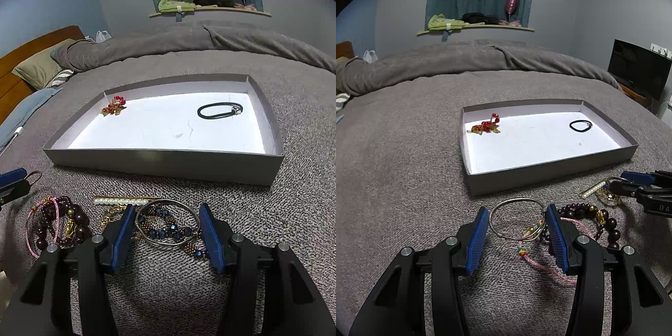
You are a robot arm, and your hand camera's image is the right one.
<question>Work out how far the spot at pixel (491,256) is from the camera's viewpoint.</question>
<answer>5.1 inches</answer>
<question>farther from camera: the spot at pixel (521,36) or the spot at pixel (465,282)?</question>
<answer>the spot at pixel (521,36)</answer>
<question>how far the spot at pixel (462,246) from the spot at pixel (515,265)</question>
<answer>3.0 inches</answer>
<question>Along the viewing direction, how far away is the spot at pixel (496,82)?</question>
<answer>20.0 inches</answer>
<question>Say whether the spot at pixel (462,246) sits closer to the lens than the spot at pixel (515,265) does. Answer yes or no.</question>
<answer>yes</answer>
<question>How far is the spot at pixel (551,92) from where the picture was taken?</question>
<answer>17.9 inches</answer>
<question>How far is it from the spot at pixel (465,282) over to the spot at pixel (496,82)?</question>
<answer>22.3 inches</answer>
